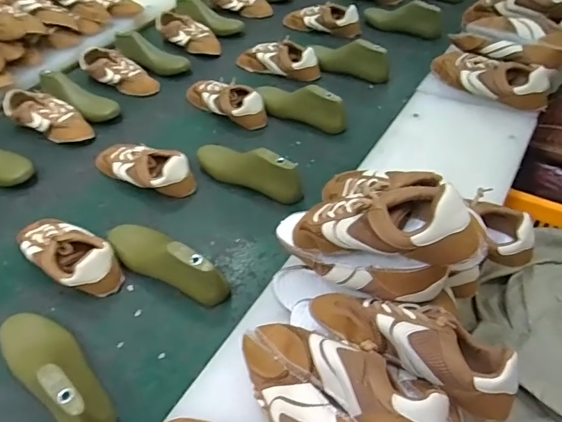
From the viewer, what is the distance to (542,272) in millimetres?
771

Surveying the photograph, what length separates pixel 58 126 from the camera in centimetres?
97.5

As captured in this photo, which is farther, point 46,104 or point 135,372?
point 46,104

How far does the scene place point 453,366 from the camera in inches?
16.81

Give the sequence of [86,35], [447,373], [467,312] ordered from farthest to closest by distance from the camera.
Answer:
[86,35] > [467,312] > [447,373]

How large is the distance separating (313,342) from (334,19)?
1.03 meters

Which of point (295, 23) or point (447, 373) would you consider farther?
point (295, 23)

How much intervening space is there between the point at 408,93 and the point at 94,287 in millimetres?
745

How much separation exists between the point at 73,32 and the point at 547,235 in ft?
4.10

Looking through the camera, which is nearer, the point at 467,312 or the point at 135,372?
the point at 135,372

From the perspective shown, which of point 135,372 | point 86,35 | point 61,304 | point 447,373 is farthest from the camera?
point 86,35

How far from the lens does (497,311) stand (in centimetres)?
76.8

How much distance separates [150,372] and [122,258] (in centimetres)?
18.7

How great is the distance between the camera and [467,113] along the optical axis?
855mm

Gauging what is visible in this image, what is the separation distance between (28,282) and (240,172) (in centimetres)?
38.3

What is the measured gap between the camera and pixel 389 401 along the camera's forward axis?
0.39 meters

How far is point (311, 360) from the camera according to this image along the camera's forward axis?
45.0 cm

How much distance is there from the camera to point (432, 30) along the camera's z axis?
1.17 meters

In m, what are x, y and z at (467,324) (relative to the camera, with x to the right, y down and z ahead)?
(0.323, 0.196, 0.769)

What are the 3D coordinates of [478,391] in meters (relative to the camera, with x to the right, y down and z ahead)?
(0.187, 0.171, 0.420)

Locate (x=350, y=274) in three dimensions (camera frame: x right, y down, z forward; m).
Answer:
(0.079, 0.071, 0.508)

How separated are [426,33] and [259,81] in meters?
0.47

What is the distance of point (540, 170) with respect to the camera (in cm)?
105.3
